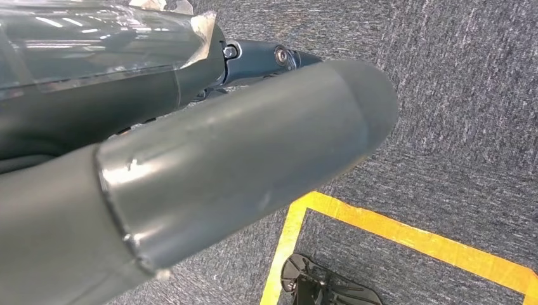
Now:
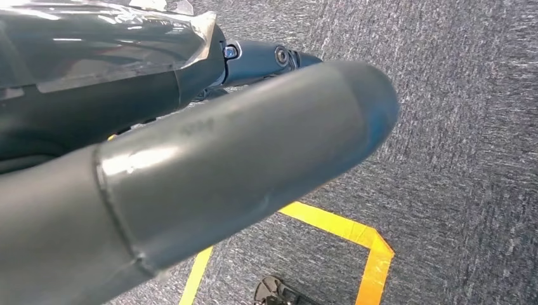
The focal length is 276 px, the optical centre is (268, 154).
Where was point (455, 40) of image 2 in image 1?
out of view
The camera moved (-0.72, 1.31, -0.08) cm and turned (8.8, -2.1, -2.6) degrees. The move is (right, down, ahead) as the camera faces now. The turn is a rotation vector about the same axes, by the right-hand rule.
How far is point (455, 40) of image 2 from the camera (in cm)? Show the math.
Same point in image 1: out of view, so can't triangulate
Estimated depth ~ 43.8 cm
